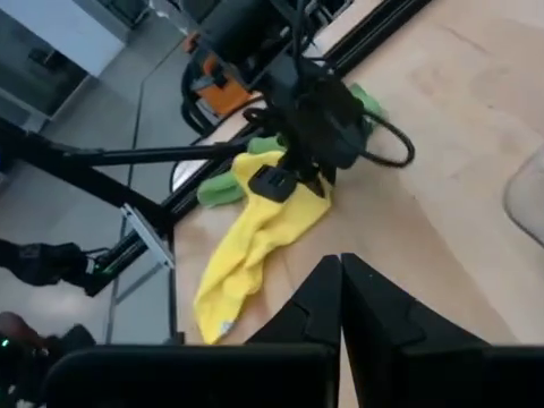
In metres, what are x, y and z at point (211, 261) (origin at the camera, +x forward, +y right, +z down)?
(0.584, -0.094, 0.090)

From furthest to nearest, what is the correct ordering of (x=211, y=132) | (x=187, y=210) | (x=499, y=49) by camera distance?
1. (x=211, y=132)
2. (x=187, y=210)
3. (x=499, y=49)

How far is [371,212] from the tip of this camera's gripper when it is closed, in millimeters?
361

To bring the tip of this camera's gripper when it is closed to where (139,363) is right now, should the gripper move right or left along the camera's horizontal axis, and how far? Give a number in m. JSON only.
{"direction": "left", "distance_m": 0.032}

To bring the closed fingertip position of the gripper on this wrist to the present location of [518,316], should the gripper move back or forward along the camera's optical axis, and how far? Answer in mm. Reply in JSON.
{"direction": "forward", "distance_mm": 186}

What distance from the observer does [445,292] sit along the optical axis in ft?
1.130

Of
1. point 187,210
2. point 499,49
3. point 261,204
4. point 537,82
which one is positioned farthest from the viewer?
point 187,210

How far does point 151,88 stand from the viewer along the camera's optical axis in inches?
163.38

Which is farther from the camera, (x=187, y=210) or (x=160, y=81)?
(x=160, y=81)

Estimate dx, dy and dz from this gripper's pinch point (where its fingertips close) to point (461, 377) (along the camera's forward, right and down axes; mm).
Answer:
(-70, 1, 0)

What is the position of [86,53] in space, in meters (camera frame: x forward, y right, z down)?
(5.219, -2.532, -2.064)

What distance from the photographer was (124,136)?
3.713 meters

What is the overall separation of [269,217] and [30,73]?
19.452 ft

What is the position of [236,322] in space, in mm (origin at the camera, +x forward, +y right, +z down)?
(520, -49, 167)

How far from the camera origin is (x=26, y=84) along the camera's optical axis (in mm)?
5208

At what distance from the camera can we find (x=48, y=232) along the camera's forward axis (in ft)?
12.926

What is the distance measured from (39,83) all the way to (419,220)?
20.125ft

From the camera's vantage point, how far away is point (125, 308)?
237.7cm

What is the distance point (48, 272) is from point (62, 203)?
3.820 metres

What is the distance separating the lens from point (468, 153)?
39.8 cm

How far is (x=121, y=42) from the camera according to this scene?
5.265 m

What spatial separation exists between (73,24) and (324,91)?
19.188 ft

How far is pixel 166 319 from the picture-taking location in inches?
25.14

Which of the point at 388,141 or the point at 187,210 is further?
the point at 187,210

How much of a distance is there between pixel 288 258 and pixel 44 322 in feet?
10.651

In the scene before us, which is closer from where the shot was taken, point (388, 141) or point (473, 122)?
point (473, 122)

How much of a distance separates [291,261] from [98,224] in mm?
3100
